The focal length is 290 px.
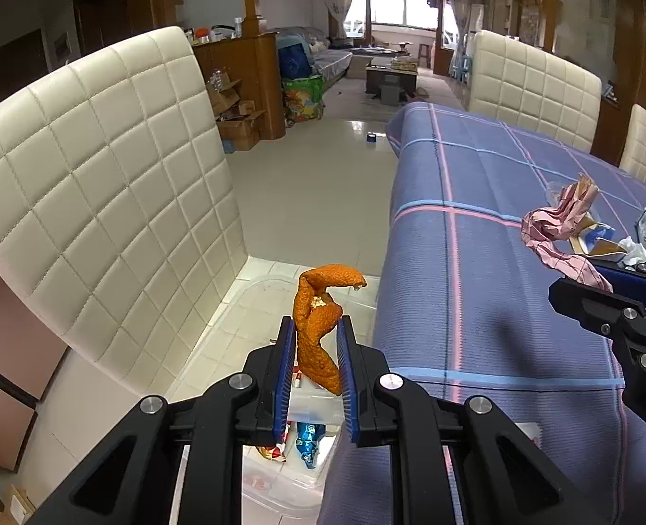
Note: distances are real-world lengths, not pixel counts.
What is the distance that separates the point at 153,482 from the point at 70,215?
305 millimetres

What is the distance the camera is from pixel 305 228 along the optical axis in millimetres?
1409

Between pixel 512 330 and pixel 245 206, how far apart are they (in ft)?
4.991

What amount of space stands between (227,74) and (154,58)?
1917mm

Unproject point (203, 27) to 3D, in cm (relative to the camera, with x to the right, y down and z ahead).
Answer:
(-93.9, -187.5, 161.6)

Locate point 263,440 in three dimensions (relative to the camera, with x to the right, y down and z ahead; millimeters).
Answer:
(-15, 46, 64)

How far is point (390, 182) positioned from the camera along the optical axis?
1.692 meters

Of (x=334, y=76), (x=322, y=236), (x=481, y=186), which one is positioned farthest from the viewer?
(x=334, y=76)

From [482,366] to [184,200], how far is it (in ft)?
1.376

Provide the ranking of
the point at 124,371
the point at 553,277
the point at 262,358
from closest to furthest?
the point at 262,358 < the point at 553,277 < the point at 124,371

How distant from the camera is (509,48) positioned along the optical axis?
43.8 centimetres

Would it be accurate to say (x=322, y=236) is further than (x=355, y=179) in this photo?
No

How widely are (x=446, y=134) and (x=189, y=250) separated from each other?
1.445ft

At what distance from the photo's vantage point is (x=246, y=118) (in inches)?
74.19

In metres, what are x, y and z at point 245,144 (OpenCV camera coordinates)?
(-0.574, -0.879, 1.995)

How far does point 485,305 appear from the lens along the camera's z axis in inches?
7.13

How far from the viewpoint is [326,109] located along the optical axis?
263.0 cm

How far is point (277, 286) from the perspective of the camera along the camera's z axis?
59.0 centimetres

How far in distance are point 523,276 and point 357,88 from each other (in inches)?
151.05

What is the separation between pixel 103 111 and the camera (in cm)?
23.2

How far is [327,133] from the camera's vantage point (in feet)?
7.224

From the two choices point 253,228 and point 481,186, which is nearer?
point 481,186

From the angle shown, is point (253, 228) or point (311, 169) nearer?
point (253, 228)
